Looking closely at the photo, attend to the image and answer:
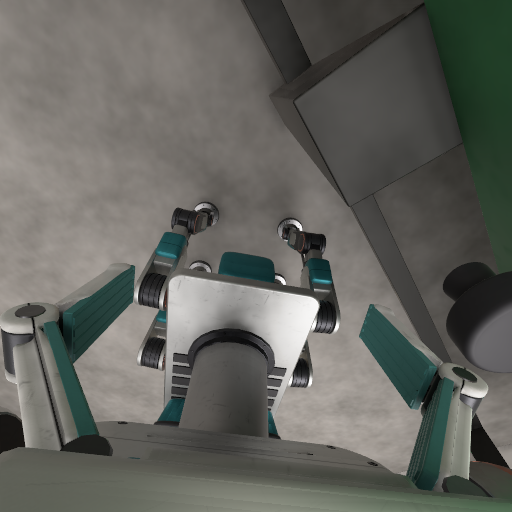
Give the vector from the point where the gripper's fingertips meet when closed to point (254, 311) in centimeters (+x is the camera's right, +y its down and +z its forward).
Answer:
(-0.1, 8.3, 37.8)

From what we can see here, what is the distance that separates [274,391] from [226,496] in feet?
2.313

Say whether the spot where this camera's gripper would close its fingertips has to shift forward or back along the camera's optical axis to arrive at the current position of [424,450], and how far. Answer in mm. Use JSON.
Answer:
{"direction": "back", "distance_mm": 92}

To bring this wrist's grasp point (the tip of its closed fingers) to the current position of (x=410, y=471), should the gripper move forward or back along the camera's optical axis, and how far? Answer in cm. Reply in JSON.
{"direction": "back", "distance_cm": 8.6}

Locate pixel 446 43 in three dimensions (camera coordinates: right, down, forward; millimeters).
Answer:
(119, -133, 171)

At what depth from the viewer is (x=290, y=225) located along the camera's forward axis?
1.021 m

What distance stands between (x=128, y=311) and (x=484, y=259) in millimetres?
1577

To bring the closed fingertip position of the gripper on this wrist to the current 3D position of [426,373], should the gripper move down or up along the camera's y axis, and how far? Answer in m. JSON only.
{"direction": "down", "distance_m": 0.022}

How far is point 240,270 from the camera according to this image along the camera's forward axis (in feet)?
1.935

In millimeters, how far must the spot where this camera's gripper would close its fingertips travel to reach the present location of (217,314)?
402

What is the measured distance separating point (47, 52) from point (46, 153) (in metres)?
0.301

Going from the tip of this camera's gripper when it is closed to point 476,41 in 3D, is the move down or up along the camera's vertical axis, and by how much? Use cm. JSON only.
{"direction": "up", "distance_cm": 14.6}

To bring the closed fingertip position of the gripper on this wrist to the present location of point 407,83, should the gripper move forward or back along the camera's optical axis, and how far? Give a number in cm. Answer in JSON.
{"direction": "forward", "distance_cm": 2.3}

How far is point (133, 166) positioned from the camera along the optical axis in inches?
37.43

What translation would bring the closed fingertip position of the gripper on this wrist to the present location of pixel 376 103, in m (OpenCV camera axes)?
(0.090, -0.140, 0.029)

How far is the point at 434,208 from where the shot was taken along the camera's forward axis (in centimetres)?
101.2

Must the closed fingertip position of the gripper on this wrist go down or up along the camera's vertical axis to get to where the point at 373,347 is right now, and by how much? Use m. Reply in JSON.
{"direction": "down", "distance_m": 0.025}

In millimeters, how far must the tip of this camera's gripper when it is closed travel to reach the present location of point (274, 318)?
401

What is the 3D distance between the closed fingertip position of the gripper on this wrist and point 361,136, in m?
0.153

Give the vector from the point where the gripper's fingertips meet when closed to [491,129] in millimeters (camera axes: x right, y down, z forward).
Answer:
(153, -110, 4)
